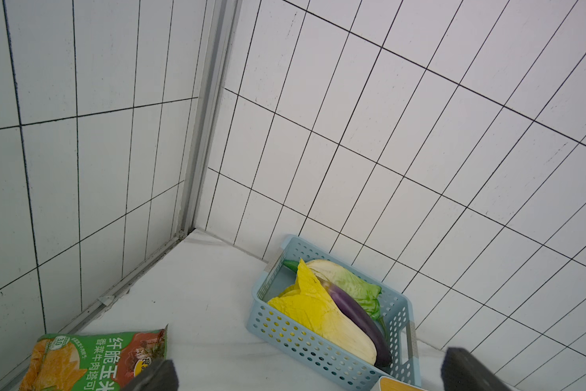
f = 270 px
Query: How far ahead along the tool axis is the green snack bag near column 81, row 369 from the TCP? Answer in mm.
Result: 136 mm
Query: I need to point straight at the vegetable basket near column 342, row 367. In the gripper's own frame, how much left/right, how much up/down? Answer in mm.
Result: right 77 mm, then down 304 mm
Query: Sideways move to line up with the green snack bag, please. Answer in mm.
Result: left 243 mm
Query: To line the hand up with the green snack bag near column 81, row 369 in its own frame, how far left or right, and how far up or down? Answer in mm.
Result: left 243 mm, then down 195 mm
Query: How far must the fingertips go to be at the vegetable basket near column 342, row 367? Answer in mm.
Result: 380 mm
